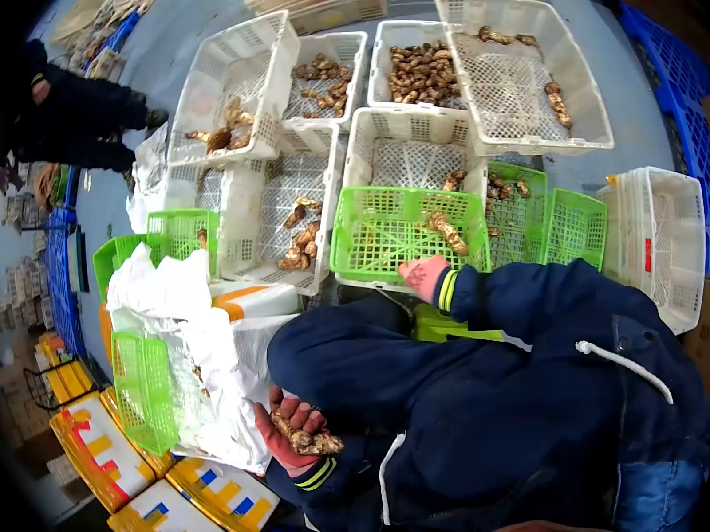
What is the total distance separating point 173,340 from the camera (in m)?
0.597

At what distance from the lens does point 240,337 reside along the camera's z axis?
46.3cm

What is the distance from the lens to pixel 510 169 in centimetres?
61.1

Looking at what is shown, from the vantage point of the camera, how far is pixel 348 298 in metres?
0.831

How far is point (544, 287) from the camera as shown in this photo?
1.029 ft

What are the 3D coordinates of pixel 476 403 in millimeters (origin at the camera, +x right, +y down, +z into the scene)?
(125, 145, 239)

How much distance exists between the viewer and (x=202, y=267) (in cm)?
48.9

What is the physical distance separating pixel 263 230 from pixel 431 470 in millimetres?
867

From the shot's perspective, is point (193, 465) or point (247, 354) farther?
point (193, 465)

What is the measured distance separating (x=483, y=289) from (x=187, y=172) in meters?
1.109

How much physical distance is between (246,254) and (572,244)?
109.5cm

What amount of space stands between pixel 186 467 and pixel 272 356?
86.5 centimetres

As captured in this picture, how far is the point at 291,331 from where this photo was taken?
0.436 m

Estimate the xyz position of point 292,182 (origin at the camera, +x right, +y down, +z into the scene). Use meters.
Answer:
(-0.211, -0.279, 0.870)

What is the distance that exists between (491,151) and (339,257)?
1.486 feet

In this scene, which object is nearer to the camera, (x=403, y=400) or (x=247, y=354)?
(x=403, y=400)

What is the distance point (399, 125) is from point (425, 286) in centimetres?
49.6

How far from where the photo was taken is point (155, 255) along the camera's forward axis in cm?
79.8

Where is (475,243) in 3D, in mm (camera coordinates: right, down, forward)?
(292, -55, 617)

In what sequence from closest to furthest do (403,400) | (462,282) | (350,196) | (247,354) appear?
(403,400)
(462,282)
(247,354)
(350,196)

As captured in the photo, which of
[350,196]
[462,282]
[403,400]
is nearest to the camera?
[403,400]

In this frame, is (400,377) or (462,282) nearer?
(400,377)

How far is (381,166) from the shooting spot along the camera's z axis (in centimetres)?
80.0
